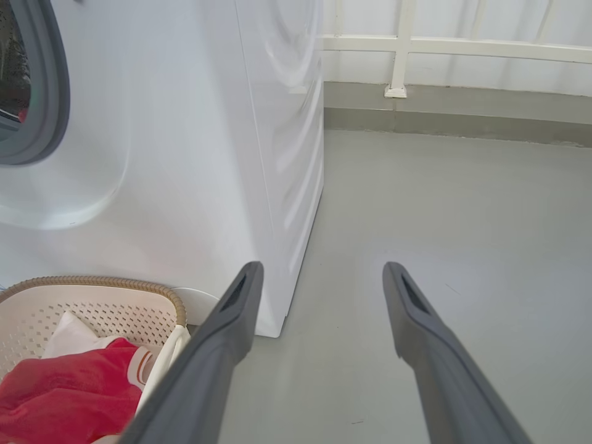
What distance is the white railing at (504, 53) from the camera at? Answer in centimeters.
77.1 cm.
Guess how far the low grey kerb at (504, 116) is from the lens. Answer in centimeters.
79.6 cm.
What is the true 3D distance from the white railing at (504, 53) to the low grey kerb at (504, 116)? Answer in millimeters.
171 mm.
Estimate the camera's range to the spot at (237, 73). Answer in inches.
8.3 in.
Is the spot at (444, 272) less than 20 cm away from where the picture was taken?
No.
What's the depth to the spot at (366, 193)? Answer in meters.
0.688 m.
